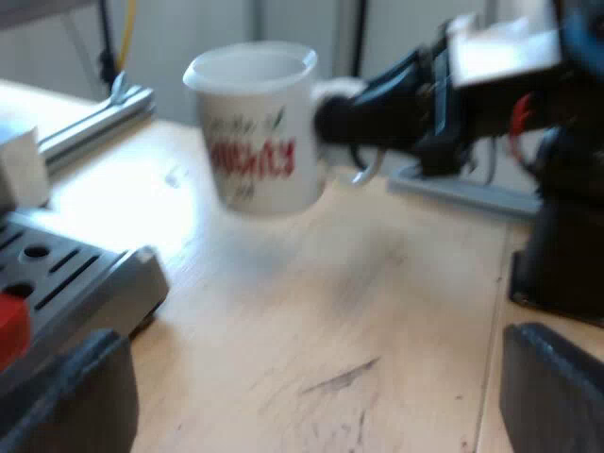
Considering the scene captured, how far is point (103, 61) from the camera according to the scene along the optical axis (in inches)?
41.92

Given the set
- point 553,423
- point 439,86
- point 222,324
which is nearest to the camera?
point 553,423

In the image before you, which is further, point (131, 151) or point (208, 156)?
point (131, 151)

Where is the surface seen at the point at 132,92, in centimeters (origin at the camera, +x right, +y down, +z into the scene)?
(-22.3, -18.6, 72.6)

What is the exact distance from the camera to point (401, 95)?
1.052 feet

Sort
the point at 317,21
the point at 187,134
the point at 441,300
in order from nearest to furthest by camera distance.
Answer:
the point at 441,300 < the point at 187,134 < the point at 317,21

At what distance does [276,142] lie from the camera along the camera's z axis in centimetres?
34.4

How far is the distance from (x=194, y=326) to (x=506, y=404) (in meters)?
0.340

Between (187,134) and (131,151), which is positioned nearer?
(131,151)

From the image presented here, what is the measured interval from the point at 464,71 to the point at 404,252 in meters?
0.253

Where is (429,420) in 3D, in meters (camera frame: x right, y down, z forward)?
(0.079, 0.118, 0.378)

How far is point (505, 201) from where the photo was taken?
60.4 centimetres

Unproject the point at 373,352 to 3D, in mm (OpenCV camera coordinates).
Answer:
(47, 83, 424)

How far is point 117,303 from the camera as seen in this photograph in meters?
0.382

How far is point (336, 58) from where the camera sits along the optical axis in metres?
1.349

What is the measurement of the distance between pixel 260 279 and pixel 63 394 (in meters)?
0.395

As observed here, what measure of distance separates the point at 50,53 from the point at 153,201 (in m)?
1.141

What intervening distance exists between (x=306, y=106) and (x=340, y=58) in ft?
3.526

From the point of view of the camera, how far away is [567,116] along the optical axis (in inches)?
12.04

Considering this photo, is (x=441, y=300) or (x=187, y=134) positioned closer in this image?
(x=441, y=300)

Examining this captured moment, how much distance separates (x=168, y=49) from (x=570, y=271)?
4.017 feet

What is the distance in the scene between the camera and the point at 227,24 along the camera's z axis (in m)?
1.328

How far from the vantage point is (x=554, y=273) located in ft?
1.471
